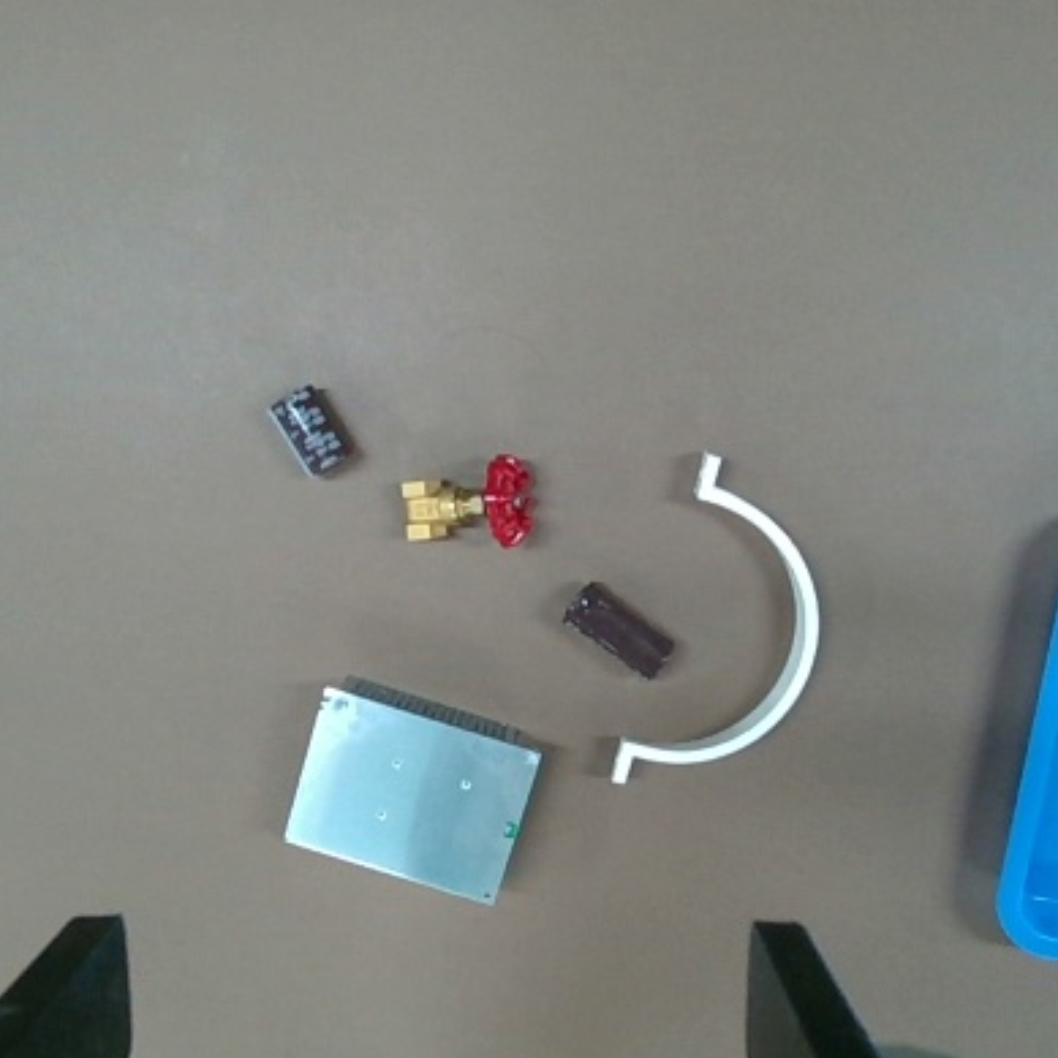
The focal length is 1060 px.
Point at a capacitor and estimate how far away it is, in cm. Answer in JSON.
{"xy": [618, 629], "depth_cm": 60.3}
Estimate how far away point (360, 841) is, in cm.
61.7
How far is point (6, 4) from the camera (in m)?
0.595
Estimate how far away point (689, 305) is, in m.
0.599
